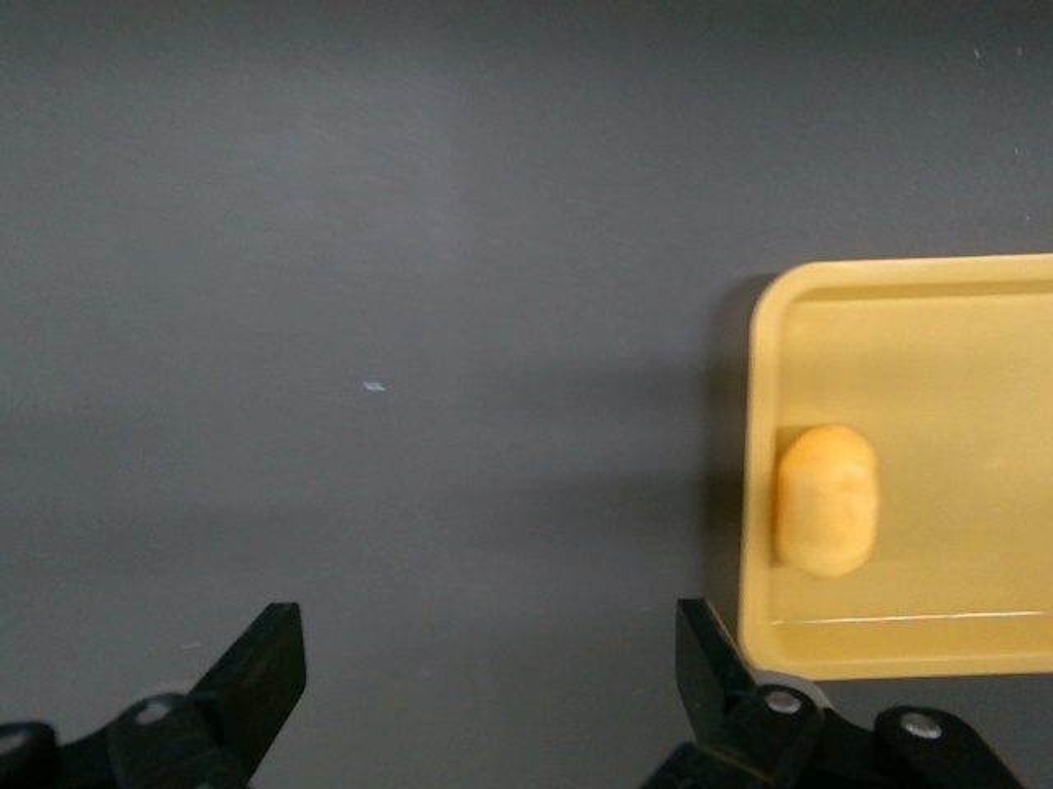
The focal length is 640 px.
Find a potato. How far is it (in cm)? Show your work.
Pixel: (828, 497)
Edges: (824, 577), (831, 426)
Span in the image = √((831 - 824)² + (577 - 426)²) = 151 px
Actual span ≈ 8.6 cm
Depth = focal length × actual span / span in the image = 640 × 8.6 / 151 = 36.5 cm
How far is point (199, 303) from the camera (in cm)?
37.7
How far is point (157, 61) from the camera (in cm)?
34.8
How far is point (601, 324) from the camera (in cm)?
38.1
